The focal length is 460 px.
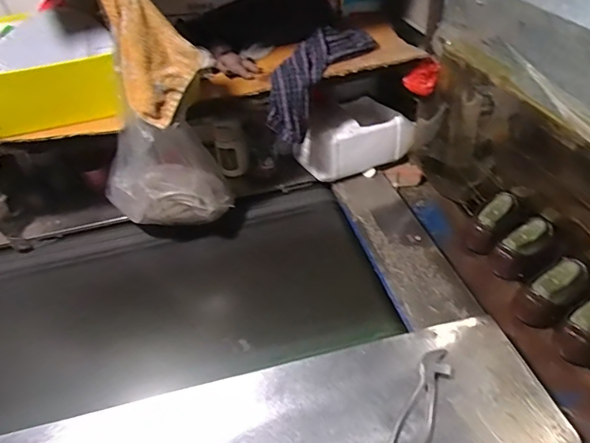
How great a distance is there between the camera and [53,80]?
748mm

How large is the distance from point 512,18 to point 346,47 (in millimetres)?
354

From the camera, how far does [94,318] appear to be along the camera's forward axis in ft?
3.084

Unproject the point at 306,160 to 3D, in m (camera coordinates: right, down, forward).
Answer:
(0.028, -0.149, 1.108)

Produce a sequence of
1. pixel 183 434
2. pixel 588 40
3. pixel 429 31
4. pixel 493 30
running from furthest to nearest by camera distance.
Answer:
pixel 429 31 → pixel 493 30 → pixel 183 434 → pixel 588 40

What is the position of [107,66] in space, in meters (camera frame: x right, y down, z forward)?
(-0.316, -0.260, 0.769)

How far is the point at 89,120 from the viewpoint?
85.2 centimetres

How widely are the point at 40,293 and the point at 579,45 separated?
1.050m

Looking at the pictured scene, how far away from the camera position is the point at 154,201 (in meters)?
0.869

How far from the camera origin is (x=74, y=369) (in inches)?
35.66

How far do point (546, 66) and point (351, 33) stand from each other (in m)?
0.464

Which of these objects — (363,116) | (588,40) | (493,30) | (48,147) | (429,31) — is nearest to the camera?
(588,40)

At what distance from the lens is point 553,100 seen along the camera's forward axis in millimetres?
659

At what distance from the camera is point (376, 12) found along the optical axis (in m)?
1.125

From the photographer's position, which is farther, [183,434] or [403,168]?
[403,168]

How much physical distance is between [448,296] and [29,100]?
0.785 metres

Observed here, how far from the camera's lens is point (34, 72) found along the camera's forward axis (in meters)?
0.738

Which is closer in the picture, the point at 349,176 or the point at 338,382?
the point at 338,382

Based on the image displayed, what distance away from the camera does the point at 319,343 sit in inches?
30.38

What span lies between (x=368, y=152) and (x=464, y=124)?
22.4 centimetres

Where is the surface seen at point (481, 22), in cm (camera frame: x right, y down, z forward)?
(33.3, -35.5, 81.5)

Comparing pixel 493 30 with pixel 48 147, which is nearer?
pixel 493 30

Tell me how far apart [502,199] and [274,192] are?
1.663ft
